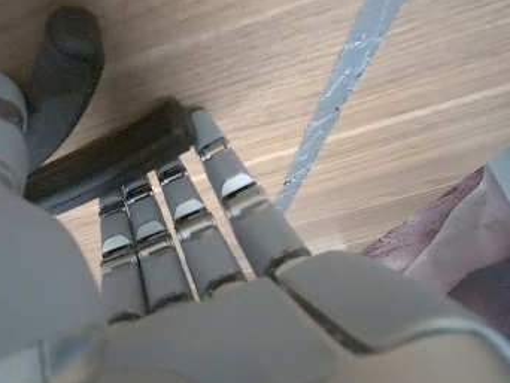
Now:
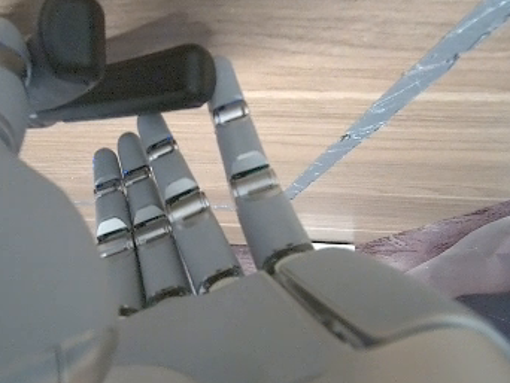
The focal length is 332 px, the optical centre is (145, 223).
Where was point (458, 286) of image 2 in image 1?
[460, 267]
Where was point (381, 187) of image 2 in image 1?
[342, 207]
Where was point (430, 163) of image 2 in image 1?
[371, 177]
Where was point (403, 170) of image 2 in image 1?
[352, 190]
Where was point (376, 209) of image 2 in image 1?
[350, 224]
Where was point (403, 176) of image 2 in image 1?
[355, 194]
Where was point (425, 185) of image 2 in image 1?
[380, 193]
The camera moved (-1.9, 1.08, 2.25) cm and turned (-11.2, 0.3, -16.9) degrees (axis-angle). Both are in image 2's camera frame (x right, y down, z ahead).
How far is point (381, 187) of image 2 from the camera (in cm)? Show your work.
Same point in image 1: (342, 207)
Lens distortion: small
With the camera's turn undone = (342, 207) rotated by (11.2, -0.3, 16.9) degrees = (348, 201)
Shift in x = 348 − 381 = -33 px
Pixels from centre = 348 − 145 = 203 px
Depth = (focal length × move right − pixels from centre × move ahead) ÷ shift = (332 × (-1.9) − 203 × 2.25) ÷ (-33) = (-630.8 − 456.75) ÷ (-33) = -1087.55 ÷ (-33) = 33.0 cm
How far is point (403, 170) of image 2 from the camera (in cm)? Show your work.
Same point in image 1: (352, 190)
Lens distortion: small
With the camera's turn undone = (352, 190) rotated by (11.2, -0.3, 16.9) degrees = (364, 187)
Shift in x = 364 − 403 = -39 px
Pixels from centre = 364 − 145 = 219 px
Depth = (focal length × move right − pixels from centre × move ahead) ÷ shift = (332 × (-1.9) − 219 × 2.25) ÷ (-39) = (-630.8 − 492.75) ÷ (-39) = -1123.55 ÷ (-39) = 28.8 cm
